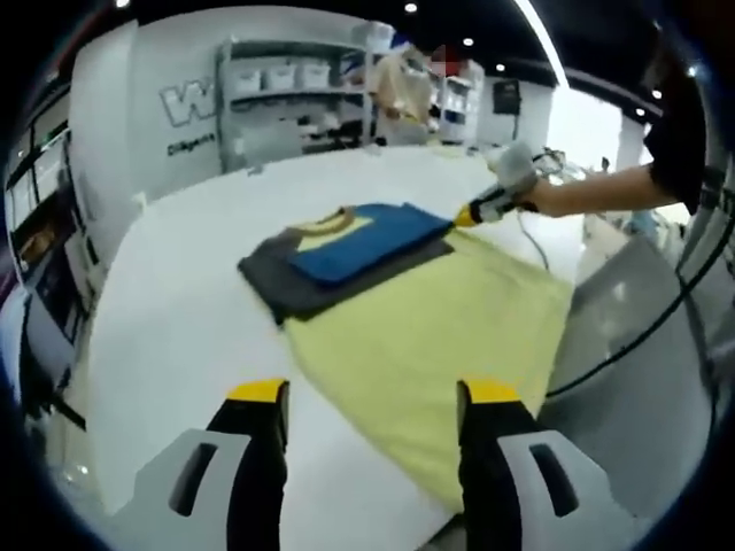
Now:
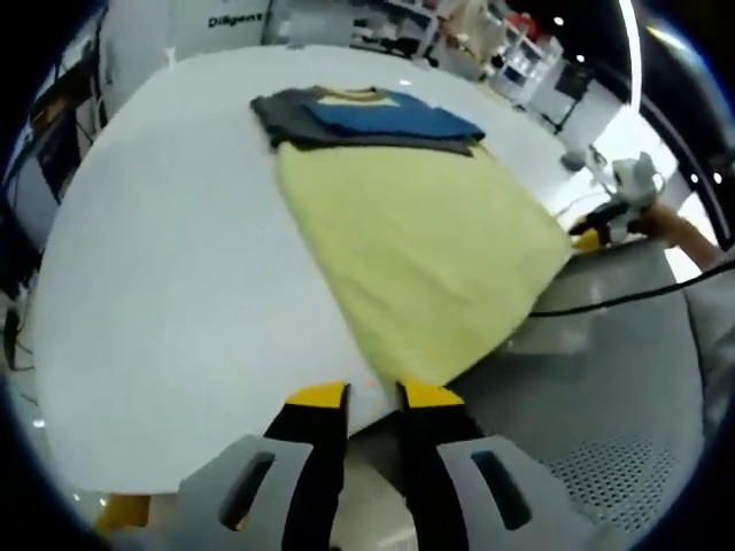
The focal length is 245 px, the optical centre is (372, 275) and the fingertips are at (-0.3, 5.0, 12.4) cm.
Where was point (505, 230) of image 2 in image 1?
[508, 319]
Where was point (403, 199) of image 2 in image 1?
[410, 339]
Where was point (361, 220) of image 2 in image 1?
[383, 381]
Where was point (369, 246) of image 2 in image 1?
[398, 403]
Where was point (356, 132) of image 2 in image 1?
[345, 279]
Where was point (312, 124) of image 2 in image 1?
[305, 286]
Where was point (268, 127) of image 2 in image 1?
[266, 301]
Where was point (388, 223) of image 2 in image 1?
[406, 372]
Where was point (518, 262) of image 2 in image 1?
[528, 345]
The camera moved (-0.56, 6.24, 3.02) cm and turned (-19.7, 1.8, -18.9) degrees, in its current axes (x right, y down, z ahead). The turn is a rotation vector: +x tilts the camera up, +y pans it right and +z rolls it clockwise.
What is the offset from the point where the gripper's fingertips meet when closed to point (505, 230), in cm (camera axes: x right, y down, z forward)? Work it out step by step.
Match in image 1: (508, 319)
Lens distortion: too large to triangulate
Depth ≈ 24.6 cm
Right of the camera ≈ 15.2 cm
Down from the camera ≈ -5.2 cm
Offset = (right, down, depth) - fingertips = (15.2, -5.2, 24.6) - (-0.3, 5.0, 12.4) = (15.5, -10.2, 12.2) cm
Is that point where the fingertips would close? no
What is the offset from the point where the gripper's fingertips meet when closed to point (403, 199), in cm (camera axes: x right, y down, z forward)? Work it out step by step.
Match in image 1: (410, 339)
Lens distortion: too large to triangulate
Depth ≈ 21.7 cm
Right of the camera ≈ 2.9 cm
Down from the camera ≈ -7.1 cm
Offset = (right, down, depth) - fingertips = (2.9, -7.1, 21.7) - (-0.3, 5.0, 12.4) = (3.2, -12.1, 9.3) cm
Is that point where the fingertips would close? no
